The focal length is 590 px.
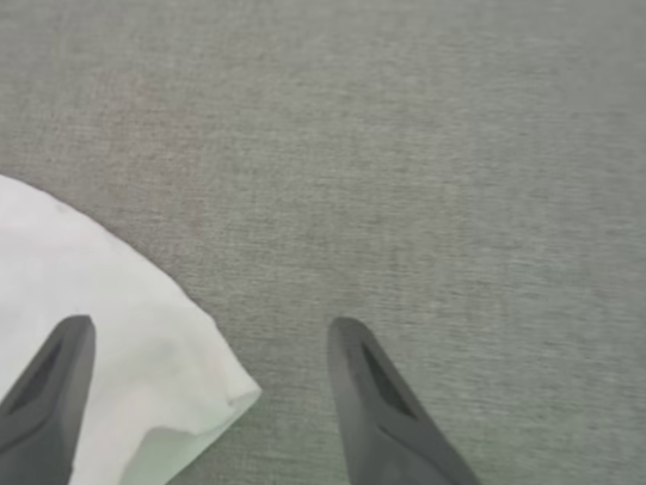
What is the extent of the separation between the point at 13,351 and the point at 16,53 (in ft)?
0.405

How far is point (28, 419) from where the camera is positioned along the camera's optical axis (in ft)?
0.246

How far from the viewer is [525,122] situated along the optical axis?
21.5 centimetres

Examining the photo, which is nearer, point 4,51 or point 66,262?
point 66,262

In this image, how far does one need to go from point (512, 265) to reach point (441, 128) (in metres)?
0.052

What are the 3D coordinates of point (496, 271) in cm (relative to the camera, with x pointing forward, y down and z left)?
(18.7, 0.8, -4.9)

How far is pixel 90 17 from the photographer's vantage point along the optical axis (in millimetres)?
213

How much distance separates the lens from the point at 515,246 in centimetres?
19.2

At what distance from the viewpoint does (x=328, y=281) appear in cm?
17.7

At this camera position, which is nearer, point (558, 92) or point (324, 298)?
point (324, 298)

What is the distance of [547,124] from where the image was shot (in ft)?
0.708

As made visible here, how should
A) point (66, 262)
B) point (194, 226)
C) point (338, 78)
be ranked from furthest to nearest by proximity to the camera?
1. point (338, 78)
2. point (194, 226)
3. point (66, 262)

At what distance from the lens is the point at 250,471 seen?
153 mm

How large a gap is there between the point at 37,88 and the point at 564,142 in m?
0.180

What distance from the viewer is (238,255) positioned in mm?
177

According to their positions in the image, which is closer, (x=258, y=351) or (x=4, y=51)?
(x=258, y=351)

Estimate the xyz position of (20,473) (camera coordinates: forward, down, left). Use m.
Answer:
(0.071, 0.030, 0.038)

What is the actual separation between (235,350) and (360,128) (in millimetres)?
87

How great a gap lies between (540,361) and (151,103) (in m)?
0.143

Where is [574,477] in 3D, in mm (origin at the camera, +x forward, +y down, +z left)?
(165, 59, -62)

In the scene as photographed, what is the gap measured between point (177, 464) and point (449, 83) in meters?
0.155

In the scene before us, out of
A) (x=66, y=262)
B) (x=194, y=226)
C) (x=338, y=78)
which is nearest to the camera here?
(x=66, y=262)

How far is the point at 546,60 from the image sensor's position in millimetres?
230
